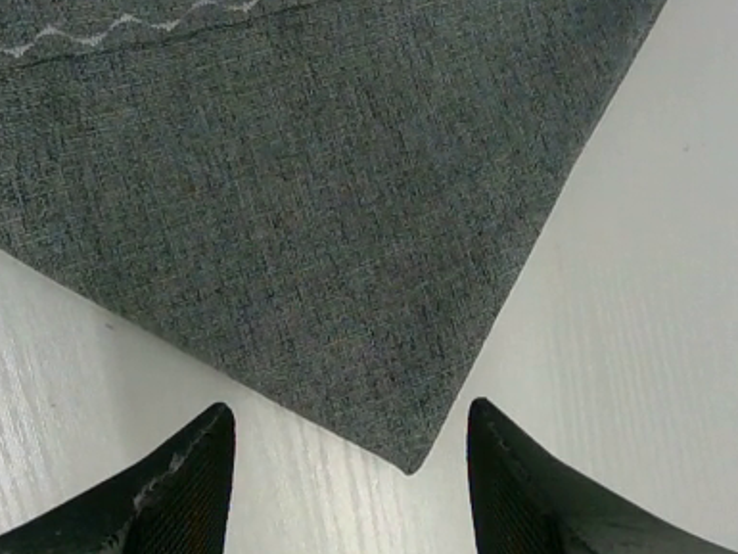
The camera is separated from point [230, 401] by 21.7 centimetres.
The camera sees point [662, 393] at a depth of 26.9 centimetres.
Point [380, 221] sits 22.5 centimetres from the camera.
Point [66, 326] lies at a distance from point [380, 221] of about 9.4 centimetres.
